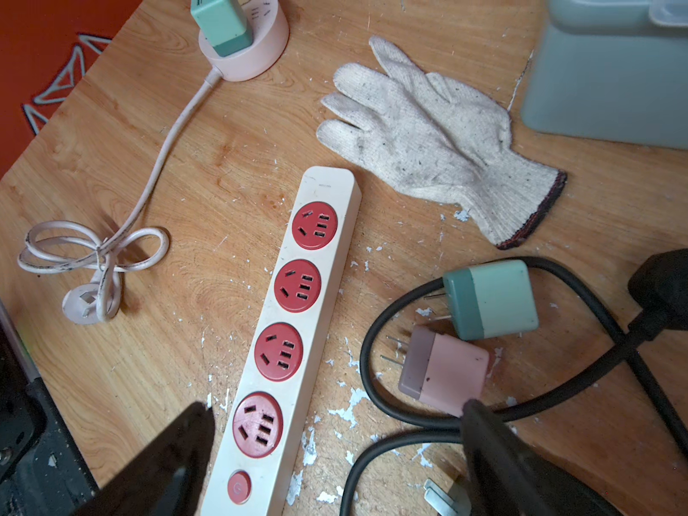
Operator: The spot at pixel (x=419, y=486) is how far from the camera? A rough figure will do. Write numbers in words.
Robot: Nineteen centimetres.
Operator: distance from camera to the spot at pixel (x=102, y=113)? A rough figure will do. Write numbers in words.
Robot: Thirty-eight centimetres.
Operator: Work out how far the spot at pixel (x=522, y=483) is from the camera's viewpoint. A rough figure will do. Write numbers in words.
Robot: Seven centimetres.
Operator: From this vantage point, how far off is the spot at pixel (x=494, y=155)? A rough figure will do. Write numbers in words.
Robot: Twenty-two centimetres.
Operator: So how far away from us is the spot at pixel (x=423, y=206) in this picture? A rough figure will do. Write numbers in words.
Robot: Twenty-four centimetres.
Operator: Calculate the distance from the spot at pixel (x=654, y=499) to the spot at pixel (x=21, y=453). A rough figure will do. Write numbers in words.
Robot: Forty-eight centimetres.
Operator: Hey, which is nearer the camera, the spot at pixel (x=21, y=453) or the spot at pixel (x=654, y=499)?
Robot: The spot at pixel (x=654, y=499).
Operator: What distance is there between the spot at pixel (x=419, y=486) and the spot at pixel (x=522, y=483)? A rough figure will do. Write numbers in words.
Robot: Fifteen centimetres.
